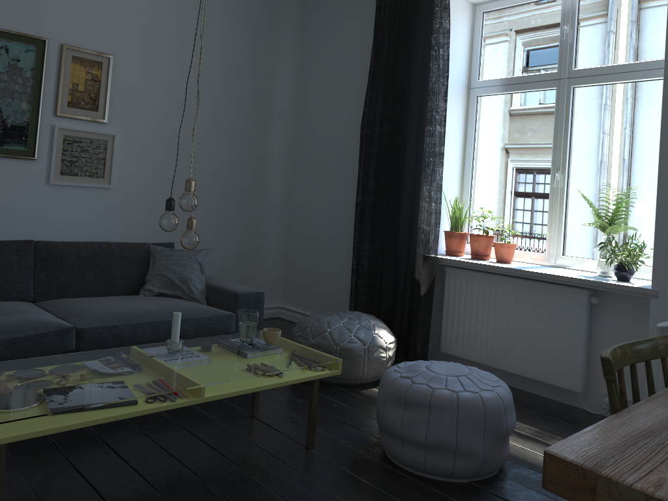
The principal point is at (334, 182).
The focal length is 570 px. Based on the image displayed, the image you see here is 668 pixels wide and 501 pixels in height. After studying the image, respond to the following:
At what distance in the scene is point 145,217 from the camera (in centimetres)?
438

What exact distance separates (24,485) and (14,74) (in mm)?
2638

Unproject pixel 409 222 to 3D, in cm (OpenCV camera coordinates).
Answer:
(54, 29, 408)

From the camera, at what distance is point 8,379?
9.58 m

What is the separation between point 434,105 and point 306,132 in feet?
5.05

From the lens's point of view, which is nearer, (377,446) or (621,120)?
(377,446)

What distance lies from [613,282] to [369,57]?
8.31 feet

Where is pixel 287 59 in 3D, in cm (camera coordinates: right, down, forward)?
(-43, -113, 527)

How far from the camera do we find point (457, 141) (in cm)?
448

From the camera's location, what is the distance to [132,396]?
9769 millimetres

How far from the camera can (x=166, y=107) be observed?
4469mm

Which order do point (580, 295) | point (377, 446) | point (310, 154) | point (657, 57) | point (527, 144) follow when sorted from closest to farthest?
point (377, 446) → point (580, 295) → point (657, 57) → point (527, 144) → point (310, 154)

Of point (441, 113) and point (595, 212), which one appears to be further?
point (441, 113)

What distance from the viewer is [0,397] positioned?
30.5 ft

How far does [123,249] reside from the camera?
3872 mm

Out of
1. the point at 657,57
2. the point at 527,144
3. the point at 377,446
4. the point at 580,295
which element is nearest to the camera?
the point at 377,446

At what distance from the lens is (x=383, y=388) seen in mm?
2533

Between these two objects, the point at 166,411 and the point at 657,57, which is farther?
the point at 657,57

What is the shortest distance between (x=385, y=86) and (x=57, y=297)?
267cm

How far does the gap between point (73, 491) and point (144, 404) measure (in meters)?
0.44

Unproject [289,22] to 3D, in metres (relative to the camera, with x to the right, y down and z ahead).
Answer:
(-0.40, -1.46, 5.27)

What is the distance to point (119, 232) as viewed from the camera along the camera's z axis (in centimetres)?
424

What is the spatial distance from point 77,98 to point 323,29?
2196mm
